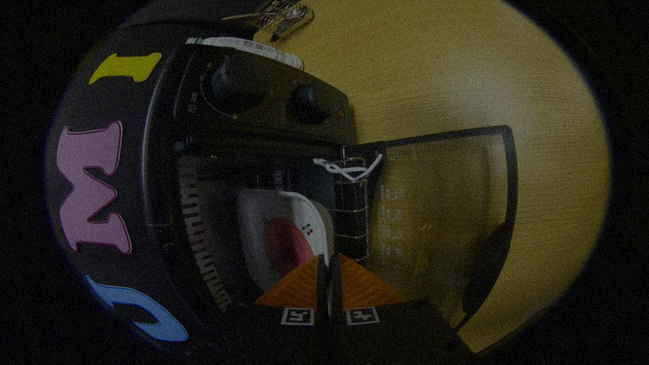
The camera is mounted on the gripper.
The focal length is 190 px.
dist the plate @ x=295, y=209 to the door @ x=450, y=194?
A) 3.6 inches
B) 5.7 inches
B)
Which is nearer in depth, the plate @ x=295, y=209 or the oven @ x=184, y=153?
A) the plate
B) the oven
B)
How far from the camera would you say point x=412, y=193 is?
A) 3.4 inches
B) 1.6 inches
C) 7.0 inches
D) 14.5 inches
C)
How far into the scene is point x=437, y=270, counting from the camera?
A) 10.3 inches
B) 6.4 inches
B)
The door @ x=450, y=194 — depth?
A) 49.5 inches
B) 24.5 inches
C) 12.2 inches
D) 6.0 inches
D)
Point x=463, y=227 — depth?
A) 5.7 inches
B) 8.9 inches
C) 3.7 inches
A)
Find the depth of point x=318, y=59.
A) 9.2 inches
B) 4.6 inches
A)
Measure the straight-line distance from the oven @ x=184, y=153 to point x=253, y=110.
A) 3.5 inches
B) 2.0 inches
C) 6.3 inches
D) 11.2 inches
B)
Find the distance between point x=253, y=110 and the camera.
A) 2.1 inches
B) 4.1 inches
B)
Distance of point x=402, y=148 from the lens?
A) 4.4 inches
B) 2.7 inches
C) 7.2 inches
C)
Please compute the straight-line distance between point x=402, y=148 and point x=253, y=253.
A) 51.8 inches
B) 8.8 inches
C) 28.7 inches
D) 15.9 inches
B)
